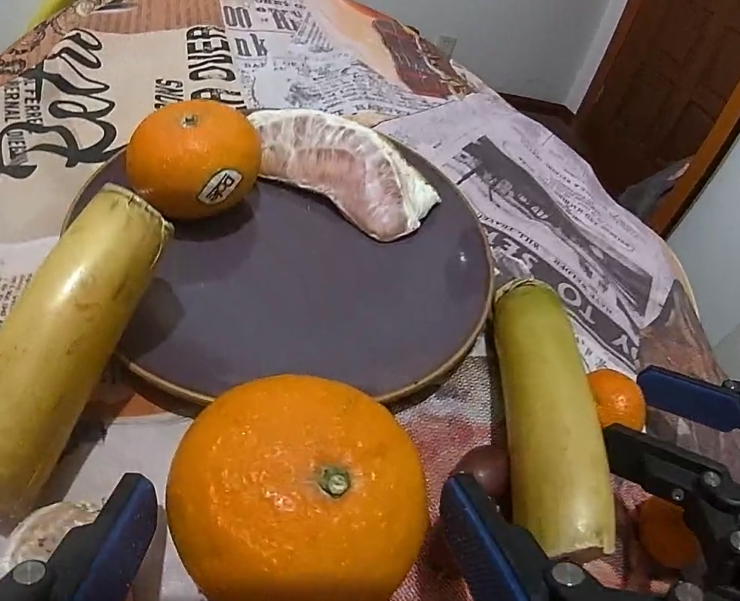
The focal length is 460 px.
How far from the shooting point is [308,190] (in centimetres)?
23.7

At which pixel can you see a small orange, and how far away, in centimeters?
(618, 398), 16.0 centimeters

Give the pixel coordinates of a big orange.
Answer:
(298,503)

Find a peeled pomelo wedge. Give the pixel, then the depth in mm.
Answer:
(349, 170), 227 mm

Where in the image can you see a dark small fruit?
[483,473]

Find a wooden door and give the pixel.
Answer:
(696, 36)

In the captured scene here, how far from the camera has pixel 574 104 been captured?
2080 mm

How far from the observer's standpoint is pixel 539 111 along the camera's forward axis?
2.11 meters

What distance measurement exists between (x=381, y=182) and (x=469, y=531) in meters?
0.17

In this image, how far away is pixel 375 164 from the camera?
0.750ft

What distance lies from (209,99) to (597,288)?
0.30 m

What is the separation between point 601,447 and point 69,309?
169 mm

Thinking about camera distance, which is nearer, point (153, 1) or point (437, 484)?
point (437, 484)

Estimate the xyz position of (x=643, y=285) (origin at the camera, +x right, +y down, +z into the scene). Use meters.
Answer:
(0.204, -0.017, 0.298)

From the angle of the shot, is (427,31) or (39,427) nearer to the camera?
(39,427)

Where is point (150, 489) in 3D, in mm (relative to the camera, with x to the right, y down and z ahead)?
(-51, 44, 93)

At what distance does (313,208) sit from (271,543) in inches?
6.97

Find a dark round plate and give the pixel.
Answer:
(300,297)

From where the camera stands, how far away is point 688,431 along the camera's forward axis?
0.21 metres

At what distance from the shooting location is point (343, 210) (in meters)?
0.23

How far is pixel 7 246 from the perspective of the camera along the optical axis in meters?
0.16

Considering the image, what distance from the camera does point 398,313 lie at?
0.19m

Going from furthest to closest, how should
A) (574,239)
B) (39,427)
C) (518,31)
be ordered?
(518,31) → (574,239) → (39,427)
